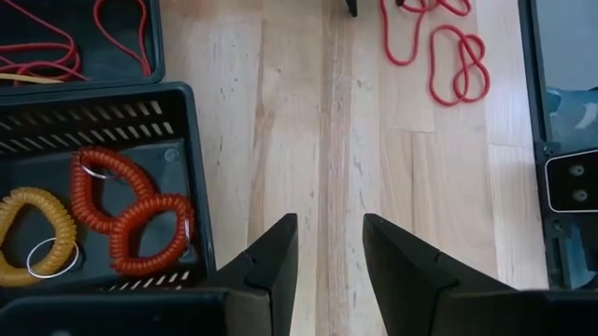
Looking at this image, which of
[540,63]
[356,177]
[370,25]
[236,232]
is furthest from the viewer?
[540,63]

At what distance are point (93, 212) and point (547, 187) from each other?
32.2 cm

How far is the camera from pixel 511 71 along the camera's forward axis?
261mm

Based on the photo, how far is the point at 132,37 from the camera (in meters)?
0.21

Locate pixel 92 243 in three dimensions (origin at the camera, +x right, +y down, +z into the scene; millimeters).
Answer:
(-127, 44, 183)

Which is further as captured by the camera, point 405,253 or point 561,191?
point 561,191

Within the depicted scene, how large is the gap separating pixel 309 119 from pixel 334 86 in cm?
3.4

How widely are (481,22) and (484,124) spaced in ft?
0.31

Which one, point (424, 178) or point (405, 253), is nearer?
point (405, 253)

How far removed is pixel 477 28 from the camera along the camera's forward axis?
26.4 centimetres

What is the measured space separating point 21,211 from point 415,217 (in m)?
0.26

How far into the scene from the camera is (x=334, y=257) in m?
0.21

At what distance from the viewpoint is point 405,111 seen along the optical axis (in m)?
0.24

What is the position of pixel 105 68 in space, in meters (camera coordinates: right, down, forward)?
(-0.134, -0.070, 0.204)

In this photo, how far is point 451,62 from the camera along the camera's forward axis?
0.830ft

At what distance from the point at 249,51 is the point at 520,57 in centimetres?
23.8

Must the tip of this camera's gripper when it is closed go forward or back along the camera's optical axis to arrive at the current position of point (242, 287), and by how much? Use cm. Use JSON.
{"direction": "back", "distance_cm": 5.1}

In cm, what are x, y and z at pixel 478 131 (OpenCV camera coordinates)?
(14.5, -3.3, 24.6)

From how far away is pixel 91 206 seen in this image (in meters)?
0.18

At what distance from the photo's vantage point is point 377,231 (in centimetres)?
8.9

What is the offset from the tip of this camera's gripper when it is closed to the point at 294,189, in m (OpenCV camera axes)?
(-0.015, -0.006, 0.103)

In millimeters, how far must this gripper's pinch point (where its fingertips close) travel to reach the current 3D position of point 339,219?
107

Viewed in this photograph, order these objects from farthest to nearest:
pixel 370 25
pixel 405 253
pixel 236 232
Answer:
pixel 370 25
pixel 236 232
pixel 405 253

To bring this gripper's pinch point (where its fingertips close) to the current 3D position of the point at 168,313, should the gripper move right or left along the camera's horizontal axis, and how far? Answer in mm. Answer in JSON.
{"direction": "left", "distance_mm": 26}

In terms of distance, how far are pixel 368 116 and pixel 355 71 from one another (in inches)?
1.48

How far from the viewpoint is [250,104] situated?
219 mm

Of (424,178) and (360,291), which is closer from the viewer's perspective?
(360,291)
